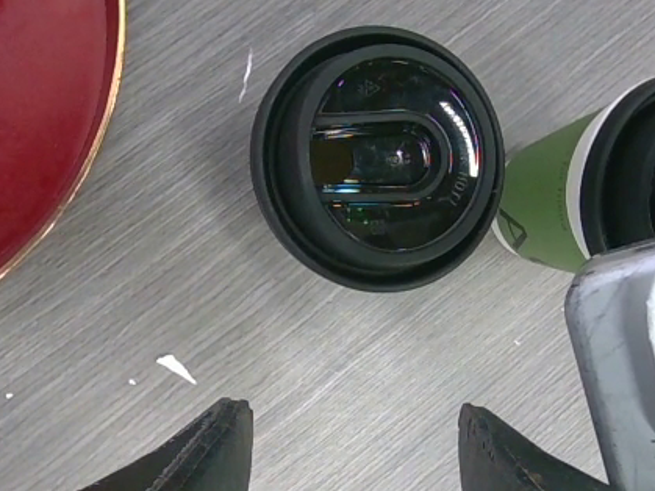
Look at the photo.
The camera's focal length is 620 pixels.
What's the minimum gripper opening that fits around the black lid located at column 377, row 171?
A) 8.2 cm
B) 12.9 cm
A) 8.2 cm
Which is at a greater distance from the camera, the red tray located at column 2, row 49 or the black lid located at column 377, row 171?
A) the red tray
B) the black lid
A) the red tray
